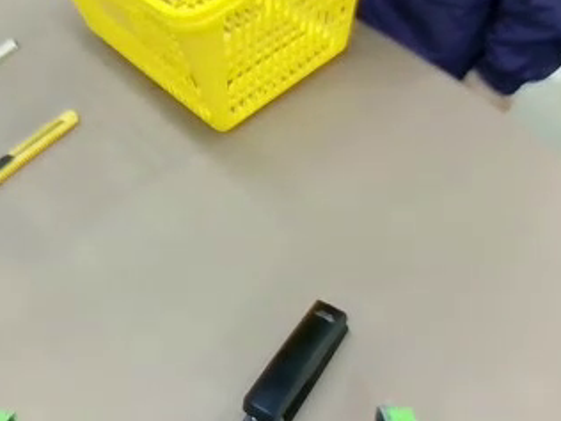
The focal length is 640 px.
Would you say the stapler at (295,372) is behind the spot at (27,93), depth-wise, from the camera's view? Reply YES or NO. NO
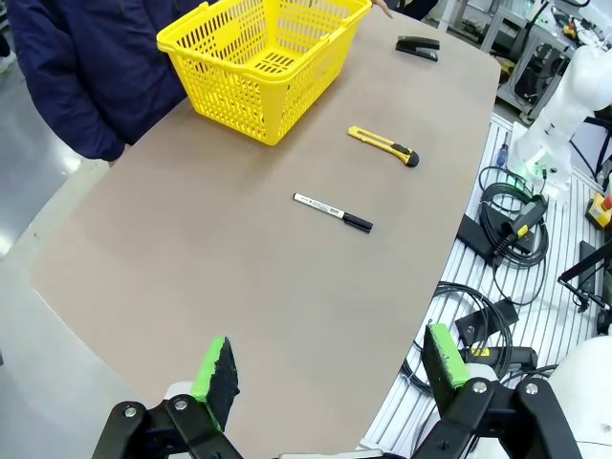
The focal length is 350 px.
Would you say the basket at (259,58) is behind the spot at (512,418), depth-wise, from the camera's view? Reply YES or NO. YES
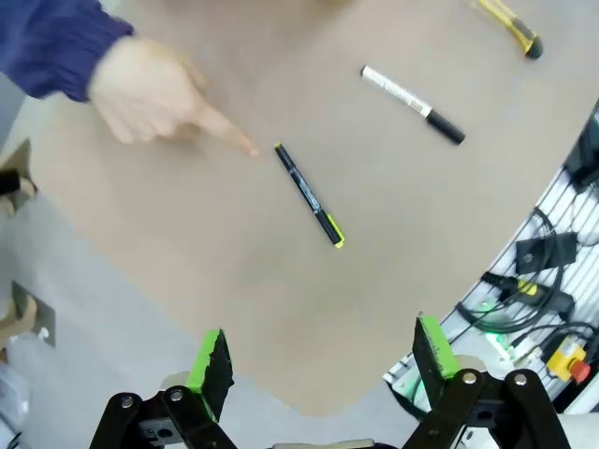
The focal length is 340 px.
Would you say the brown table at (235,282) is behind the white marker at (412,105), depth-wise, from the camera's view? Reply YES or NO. YES
